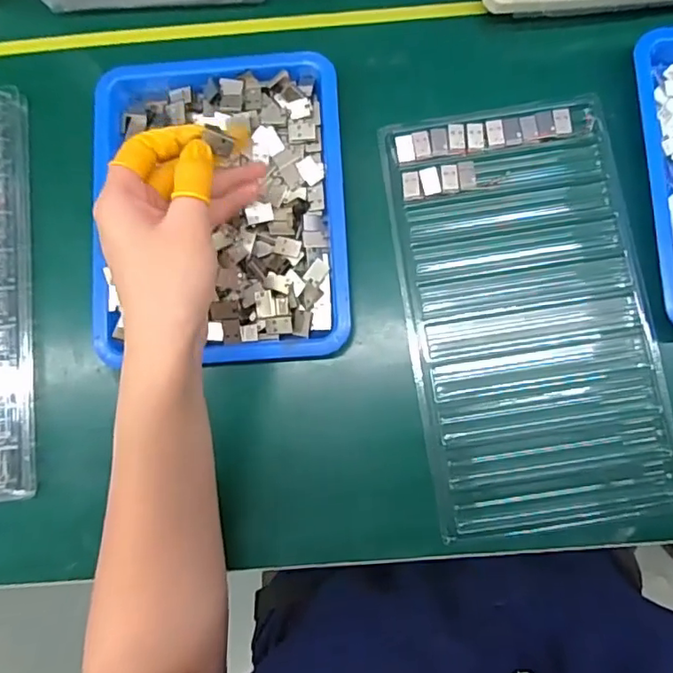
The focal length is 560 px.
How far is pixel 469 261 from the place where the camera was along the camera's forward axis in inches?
15.52

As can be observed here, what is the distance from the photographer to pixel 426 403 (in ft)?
1.262

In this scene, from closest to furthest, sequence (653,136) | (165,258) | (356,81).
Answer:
(165,258) → (653,136) → (356,81)

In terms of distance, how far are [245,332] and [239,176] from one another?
0.107 metres

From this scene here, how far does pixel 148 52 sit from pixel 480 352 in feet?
1.185

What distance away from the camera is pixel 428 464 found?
1.257 ft

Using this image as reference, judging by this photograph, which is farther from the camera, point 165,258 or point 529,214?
point 529,214

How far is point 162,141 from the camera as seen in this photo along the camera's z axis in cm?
30.4

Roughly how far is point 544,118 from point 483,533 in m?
0.293

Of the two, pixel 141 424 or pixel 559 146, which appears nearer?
pixel 141 424

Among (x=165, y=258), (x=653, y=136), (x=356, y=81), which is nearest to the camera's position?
(x=165, y=258)

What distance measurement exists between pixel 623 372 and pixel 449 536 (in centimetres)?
16.1

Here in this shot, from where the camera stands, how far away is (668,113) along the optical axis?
0.376 m

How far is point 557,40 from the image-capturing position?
1.293 feet

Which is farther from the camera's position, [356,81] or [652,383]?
[356,81]

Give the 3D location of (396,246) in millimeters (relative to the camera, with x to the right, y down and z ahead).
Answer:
(45, -66, 396)

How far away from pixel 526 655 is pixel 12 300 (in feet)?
1.280

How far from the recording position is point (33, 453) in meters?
0.409

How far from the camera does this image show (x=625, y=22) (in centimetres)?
38.3

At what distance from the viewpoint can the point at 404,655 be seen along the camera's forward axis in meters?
0.258

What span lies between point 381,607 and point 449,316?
0.616ft

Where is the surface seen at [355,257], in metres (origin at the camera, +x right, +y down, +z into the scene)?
(0.015, -0.059, 0.409)

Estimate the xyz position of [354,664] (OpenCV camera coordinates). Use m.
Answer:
(0.009, 0.149, 0.265)
